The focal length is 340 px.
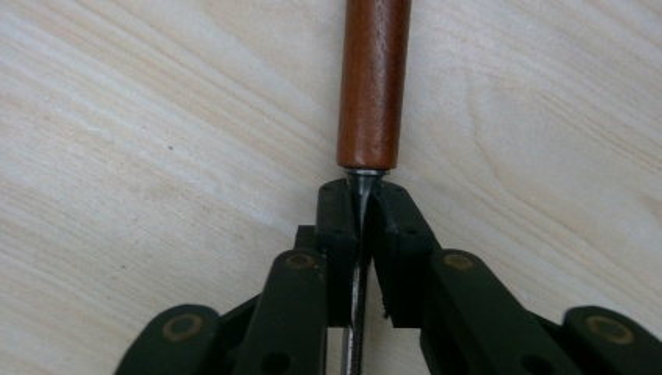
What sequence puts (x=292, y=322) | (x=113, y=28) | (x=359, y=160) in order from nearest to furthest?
(x=292, y=322)
(x=359, y=160)
(x=113, y=28)

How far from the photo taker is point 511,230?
4.51 inches

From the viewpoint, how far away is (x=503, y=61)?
107 mm

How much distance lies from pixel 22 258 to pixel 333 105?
115 millimetres

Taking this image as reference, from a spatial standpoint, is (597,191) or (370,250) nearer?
(370,250)

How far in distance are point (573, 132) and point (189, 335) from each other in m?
0.124

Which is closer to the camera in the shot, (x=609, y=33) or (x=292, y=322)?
(x=292, y=322)

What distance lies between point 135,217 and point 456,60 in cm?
11.6

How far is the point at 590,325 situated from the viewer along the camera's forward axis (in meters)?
0.055

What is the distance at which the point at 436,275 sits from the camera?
67 mm

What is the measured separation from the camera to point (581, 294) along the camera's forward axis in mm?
118

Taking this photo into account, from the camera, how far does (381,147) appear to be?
81 millimetres

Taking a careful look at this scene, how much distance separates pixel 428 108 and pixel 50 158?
0.402 feet

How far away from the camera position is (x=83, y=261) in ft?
0.370

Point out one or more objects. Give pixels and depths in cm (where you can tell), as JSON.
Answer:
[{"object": "reddish wooden handle", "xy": [373, 77], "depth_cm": 7.7}, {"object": "thin metal shank", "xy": [358, 297]}]

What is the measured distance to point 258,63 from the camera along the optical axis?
10.6 centimetres

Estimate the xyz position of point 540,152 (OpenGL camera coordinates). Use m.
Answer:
(0.069, 0.011, -0.111)

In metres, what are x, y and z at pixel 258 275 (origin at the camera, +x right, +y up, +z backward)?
(-0.024, -0.030, -0.115)
